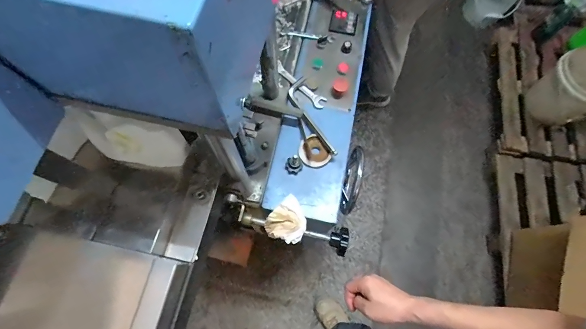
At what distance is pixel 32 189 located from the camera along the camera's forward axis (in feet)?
1.43

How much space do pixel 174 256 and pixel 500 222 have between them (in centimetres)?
140.3

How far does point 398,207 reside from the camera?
4.568 feet

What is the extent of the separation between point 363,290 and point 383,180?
971mm

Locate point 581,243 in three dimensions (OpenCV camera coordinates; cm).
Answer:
(100.3, 27.4, 100.5)

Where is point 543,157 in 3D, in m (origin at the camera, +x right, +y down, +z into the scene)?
(1.240, -0.036, 1.437)

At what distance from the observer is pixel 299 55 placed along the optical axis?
74.6cm

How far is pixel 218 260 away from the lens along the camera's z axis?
1.30 meters

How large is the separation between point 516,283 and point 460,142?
68.6 cm

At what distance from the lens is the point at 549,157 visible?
143.0 centimetres

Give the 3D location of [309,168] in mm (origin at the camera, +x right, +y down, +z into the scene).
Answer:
(36, 10, 648)

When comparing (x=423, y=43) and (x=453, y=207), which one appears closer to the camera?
(x=423, y=43)

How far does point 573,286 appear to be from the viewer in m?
1.08

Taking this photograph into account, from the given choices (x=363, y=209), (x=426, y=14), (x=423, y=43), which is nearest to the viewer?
(x=426, y=14)

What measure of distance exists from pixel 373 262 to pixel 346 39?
96.4 centimetres

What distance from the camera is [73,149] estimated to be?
1.588 feet

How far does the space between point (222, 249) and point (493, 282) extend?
1.25 metres

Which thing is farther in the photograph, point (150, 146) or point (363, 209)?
point (363, 209)

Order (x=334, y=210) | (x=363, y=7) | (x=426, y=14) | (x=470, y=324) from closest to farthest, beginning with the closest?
(x=470, y=324), (x=334, y=210), (x=363, y=7), (x=426, y=14)

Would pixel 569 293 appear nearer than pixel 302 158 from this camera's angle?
No

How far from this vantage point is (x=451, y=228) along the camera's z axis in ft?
4.53

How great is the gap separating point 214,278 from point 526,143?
5.184 ft

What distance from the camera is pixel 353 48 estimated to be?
0.74m
